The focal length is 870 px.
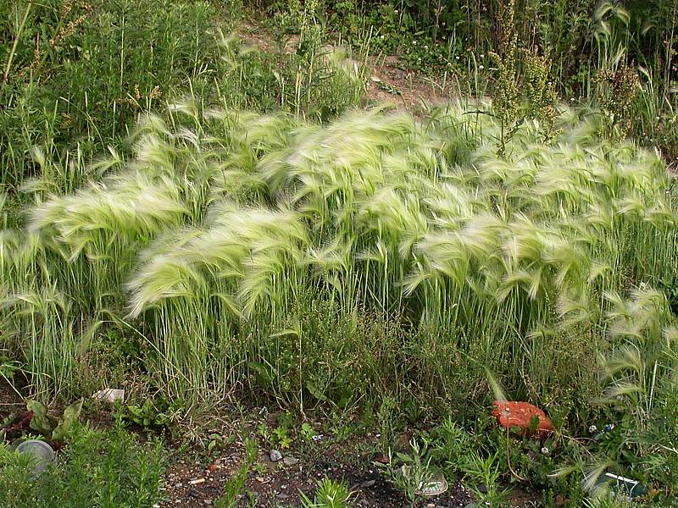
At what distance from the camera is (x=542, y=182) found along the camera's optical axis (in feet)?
11.4

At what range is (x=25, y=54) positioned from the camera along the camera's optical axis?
4.52 meters

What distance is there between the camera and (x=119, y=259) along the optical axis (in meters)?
3.19

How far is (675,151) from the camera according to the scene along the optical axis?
5.03 meters

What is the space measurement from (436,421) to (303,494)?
640 mm

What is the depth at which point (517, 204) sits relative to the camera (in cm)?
363

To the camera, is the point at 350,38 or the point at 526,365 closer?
the point at 526,365

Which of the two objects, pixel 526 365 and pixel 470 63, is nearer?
pixel 526 365

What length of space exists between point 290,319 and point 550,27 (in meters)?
3.40

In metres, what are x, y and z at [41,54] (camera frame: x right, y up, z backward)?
(-1.60, 1.07, -4.66)

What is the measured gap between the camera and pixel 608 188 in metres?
3.61

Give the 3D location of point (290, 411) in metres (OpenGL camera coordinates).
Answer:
(-0.16, -0.53, -2.92)

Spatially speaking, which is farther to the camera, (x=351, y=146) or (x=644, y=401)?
(x=351, y=146)

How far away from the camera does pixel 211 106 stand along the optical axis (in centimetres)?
478

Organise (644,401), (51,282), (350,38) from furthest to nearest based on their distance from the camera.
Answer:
(350,38), (51,282), (644,401)

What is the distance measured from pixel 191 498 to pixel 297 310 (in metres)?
0.77

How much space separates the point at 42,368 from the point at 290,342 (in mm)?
876

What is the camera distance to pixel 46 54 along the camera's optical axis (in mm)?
4465

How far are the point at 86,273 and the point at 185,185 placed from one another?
0.53 metres

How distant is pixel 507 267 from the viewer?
294cm

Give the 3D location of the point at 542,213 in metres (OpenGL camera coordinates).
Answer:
(0.81, 0.16, -3.43)

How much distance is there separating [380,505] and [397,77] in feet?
13.1

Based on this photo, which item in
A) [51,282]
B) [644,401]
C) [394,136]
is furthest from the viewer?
[394,136]
